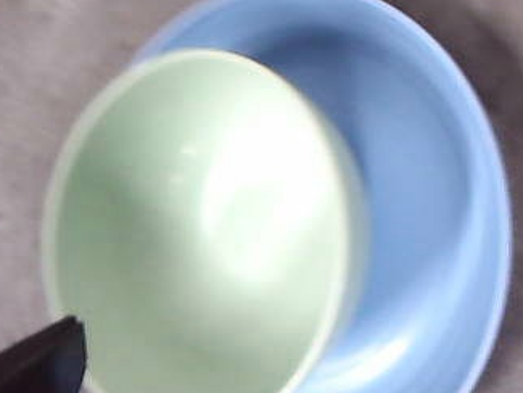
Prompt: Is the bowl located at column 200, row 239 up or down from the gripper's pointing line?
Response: down

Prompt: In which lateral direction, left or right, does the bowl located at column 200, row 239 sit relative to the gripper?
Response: left

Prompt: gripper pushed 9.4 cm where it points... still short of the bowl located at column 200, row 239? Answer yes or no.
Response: yes

